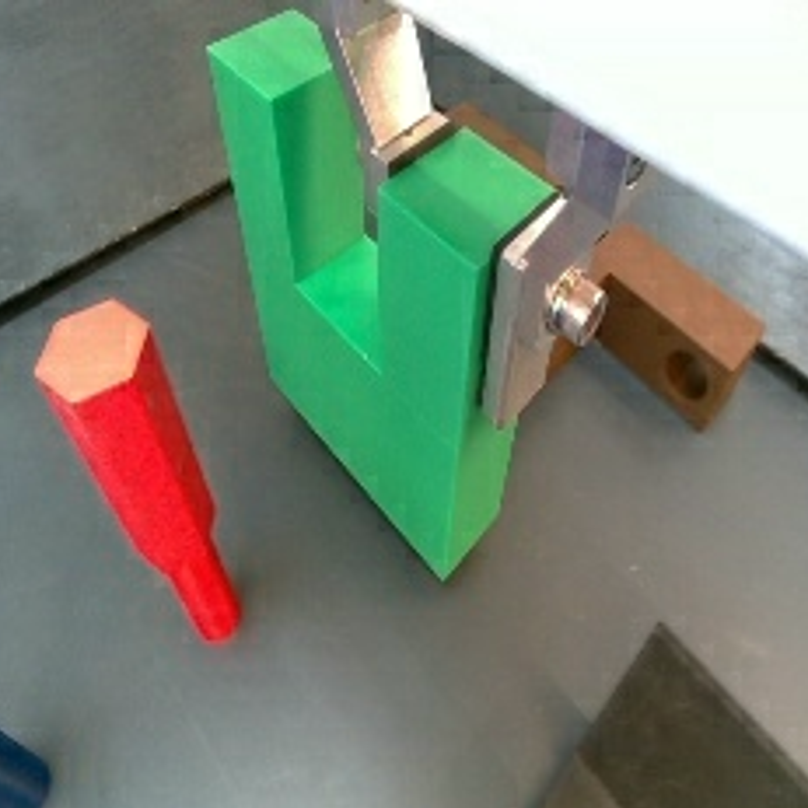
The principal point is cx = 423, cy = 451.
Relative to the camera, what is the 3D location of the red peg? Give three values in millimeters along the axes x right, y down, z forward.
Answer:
(-66, -13, 111)
